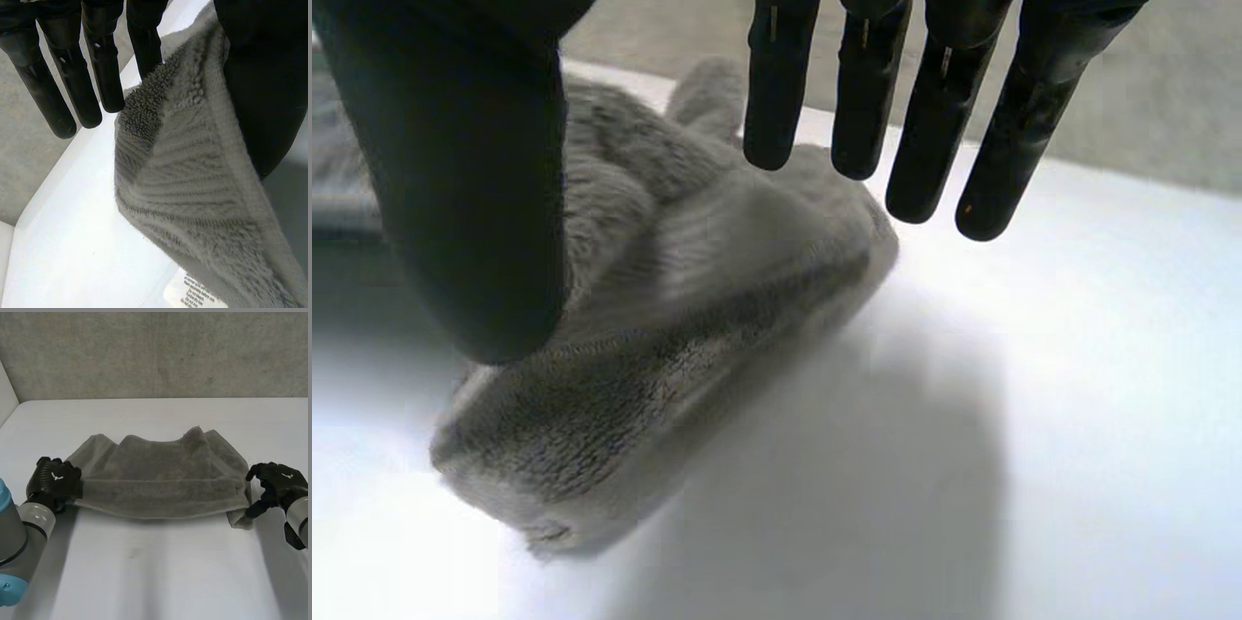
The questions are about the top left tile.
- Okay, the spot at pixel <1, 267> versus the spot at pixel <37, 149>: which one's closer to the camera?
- The spot at pixel <1, 267>
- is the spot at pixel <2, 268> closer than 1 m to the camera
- Yes
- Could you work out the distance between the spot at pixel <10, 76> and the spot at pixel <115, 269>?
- 0.536 m
